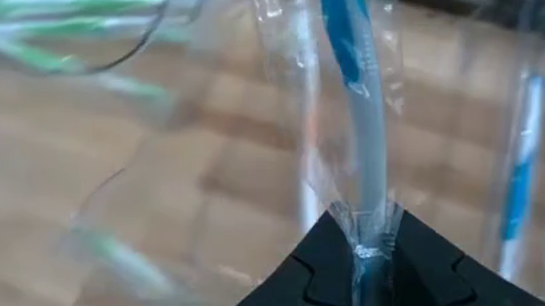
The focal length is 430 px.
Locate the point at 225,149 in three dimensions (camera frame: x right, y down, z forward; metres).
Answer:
(-0.030, -0.002, 0.301)

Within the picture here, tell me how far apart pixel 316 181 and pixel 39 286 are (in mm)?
186

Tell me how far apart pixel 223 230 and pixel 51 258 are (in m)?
0.111

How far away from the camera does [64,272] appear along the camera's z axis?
0.293m

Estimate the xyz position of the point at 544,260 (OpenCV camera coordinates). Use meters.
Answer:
(0.167, 0.066, 0.248)

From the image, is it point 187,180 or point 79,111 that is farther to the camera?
point 79,111

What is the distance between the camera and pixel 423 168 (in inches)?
10.92

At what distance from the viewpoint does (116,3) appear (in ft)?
1.077

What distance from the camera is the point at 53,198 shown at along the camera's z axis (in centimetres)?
30.9

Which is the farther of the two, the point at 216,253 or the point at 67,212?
the point at 67,212

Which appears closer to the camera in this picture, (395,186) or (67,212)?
(395,186)

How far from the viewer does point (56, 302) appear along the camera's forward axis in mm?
288

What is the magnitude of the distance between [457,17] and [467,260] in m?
0.286

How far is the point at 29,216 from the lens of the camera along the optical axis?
308mm

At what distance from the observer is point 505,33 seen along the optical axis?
11.64 inches

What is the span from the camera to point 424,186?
274 mm

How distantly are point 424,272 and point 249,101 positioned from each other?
0.252 meters
